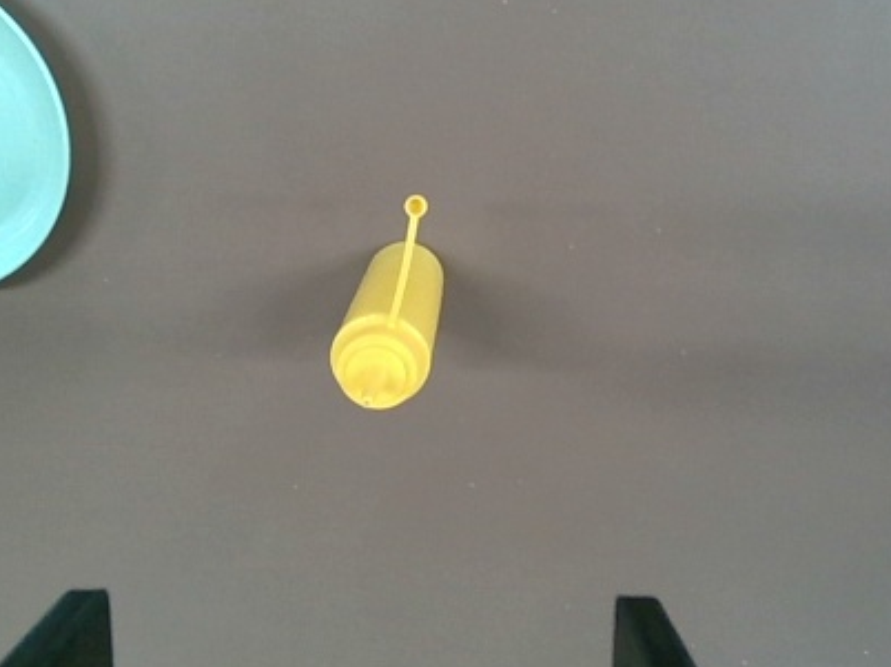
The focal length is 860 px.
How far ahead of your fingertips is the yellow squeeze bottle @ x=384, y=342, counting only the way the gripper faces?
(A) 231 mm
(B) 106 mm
(A)
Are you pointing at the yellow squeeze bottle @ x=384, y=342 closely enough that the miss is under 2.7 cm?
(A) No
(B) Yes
(B)
